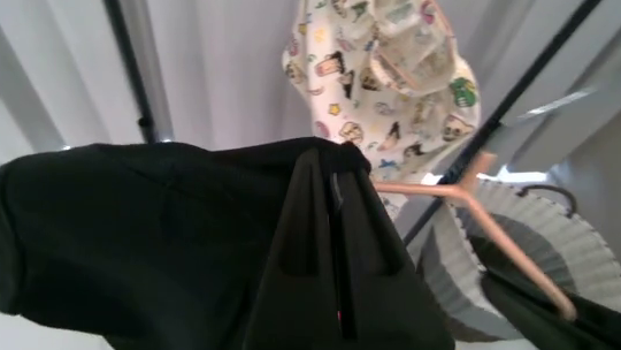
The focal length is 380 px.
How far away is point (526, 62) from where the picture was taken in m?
1.170

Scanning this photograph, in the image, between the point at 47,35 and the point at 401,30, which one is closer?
the point at 401,30

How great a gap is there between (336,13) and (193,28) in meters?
0.523

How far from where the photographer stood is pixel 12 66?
996 millimetres

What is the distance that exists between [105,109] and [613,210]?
1918mm

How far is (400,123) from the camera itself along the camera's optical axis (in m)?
0.642

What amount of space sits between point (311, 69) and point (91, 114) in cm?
85.6

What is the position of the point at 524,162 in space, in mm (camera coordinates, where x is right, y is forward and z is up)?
(899, 1615, 52)

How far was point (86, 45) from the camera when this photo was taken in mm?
982

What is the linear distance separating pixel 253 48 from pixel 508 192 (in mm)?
852

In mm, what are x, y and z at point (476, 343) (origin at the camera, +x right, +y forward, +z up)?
(525, 1220, -535)

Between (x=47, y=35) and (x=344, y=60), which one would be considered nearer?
(x=344, y=60)

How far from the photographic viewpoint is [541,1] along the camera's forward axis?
3.314 feet

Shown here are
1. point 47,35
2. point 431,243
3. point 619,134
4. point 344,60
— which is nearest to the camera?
point 344,60

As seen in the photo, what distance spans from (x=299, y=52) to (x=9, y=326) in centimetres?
113.5

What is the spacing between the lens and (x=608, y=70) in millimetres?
1224

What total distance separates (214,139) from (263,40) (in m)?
0.461

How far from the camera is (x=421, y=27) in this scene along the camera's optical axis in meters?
0.535

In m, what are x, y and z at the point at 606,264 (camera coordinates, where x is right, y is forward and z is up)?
(0.787, 1.037, -0.237)

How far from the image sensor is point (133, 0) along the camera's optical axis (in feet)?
3.013

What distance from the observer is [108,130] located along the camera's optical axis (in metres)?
1.254

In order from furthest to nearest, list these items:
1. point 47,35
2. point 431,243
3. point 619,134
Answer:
point 619,134 → point 431,243 → point 47,35
